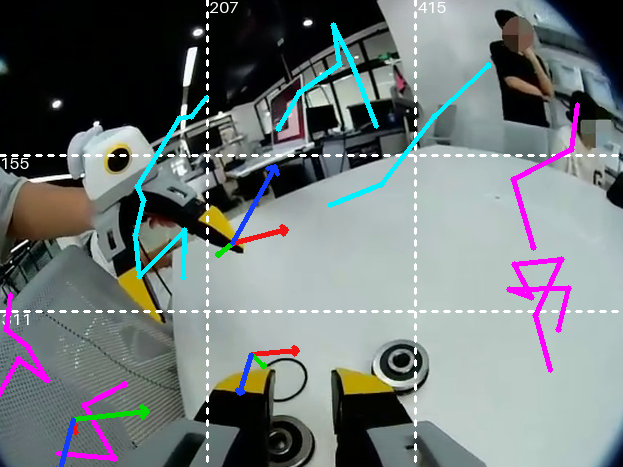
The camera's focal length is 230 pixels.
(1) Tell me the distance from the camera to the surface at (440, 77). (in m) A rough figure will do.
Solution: 1.5 m
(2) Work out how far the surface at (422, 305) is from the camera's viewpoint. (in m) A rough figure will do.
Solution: 0.2 m
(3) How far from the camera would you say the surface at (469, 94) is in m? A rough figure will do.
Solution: 1.3 m
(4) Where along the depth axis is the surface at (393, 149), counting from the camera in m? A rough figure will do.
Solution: 2.1 m
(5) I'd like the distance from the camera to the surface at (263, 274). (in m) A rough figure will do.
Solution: 0.3 m
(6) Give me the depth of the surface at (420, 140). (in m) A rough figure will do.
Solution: 2.0 m
